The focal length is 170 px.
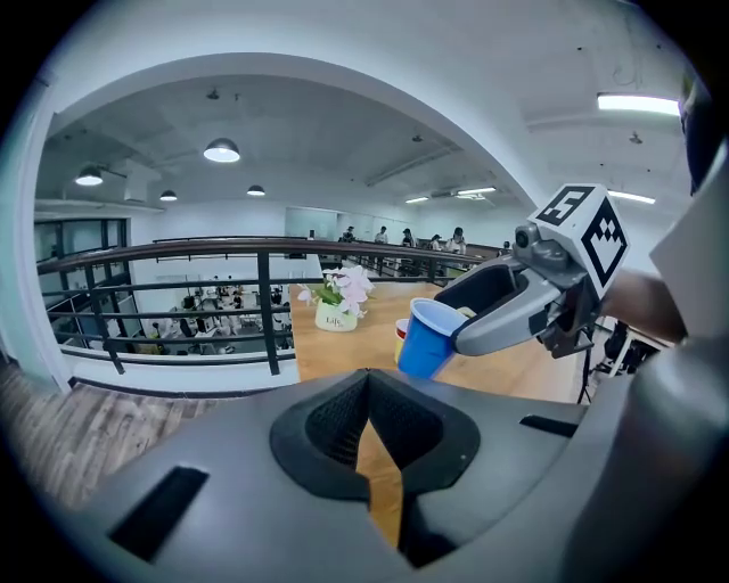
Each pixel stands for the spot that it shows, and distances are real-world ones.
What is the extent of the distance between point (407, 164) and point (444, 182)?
165.3 centimetres

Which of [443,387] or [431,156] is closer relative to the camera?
[443,387]

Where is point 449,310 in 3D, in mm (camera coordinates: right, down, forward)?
(98, 25, 189)

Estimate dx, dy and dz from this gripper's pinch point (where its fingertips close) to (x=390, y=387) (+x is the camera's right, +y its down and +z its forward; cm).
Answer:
(0.5, 0.0, -2.6)

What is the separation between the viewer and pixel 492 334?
0.357 ft

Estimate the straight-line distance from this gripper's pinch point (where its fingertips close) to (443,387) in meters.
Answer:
0.046

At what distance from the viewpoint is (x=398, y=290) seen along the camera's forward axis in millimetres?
975

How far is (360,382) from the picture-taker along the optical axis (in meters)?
0.094

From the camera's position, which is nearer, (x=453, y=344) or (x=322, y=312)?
(x=453, y=344)

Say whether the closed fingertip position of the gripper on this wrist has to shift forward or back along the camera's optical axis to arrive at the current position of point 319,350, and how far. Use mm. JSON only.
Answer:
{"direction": "forward", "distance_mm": 280}

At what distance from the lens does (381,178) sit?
5.067 m

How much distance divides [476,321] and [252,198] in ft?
21.269

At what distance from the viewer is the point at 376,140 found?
3.237 m

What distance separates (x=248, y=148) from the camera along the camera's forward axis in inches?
119.82

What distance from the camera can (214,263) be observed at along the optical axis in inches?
168.35

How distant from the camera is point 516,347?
45.6 centimetres

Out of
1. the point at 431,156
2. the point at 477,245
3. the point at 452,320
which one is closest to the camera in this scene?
the point at 452,320

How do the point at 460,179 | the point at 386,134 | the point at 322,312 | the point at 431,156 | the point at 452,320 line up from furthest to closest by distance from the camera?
the point at 460,179
the point at 431,156
the point at 386,134
the point at 322,312
the point at 452,320

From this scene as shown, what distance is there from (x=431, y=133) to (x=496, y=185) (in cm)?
283.1

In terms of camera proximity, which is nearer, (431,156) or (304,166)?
(431,156)

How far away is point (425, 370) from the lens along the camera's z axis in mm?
162

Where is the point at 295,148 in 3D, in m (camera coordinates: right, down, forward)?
(-1.779, -3.571, 3.467)

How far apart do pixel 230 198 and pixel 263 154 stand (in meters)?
1.847

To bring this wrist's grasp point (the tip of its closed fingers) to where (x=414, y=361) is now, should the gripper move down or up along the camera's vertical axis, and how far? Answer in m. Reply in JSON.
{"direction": "down", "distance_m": 0.022}

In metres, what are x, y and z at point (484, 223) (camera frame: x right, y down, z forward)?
(3.944, -2.165, 4.838)

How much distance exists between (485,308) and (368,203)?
6.631 meters

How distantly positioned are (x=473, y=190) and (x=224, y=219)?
7833 mm
